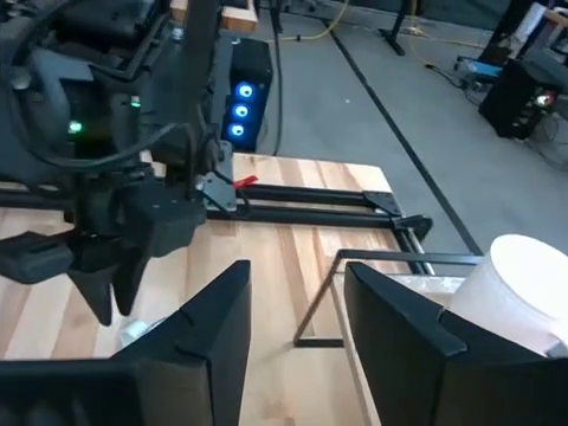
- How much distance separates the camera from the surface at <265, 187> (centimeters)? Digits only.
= 67.4
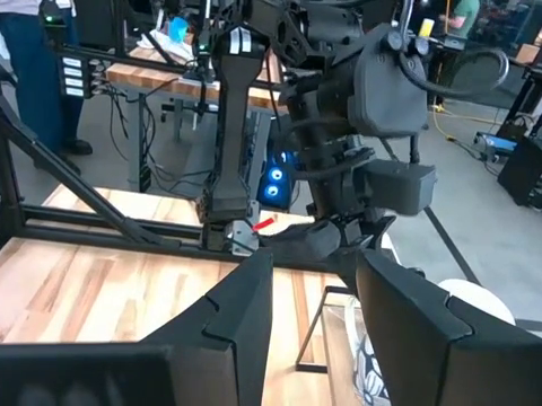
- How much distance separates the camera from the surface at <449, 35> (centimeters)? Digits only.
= 425.3
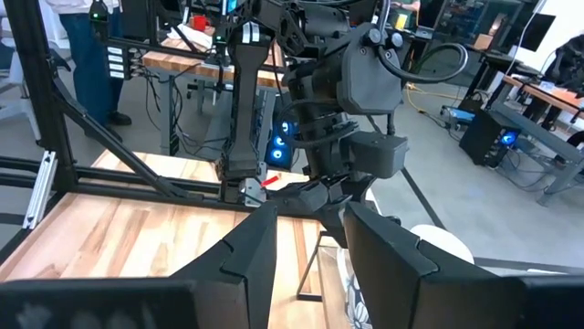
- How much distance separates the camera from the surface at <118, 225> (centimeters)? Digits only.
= 61.6
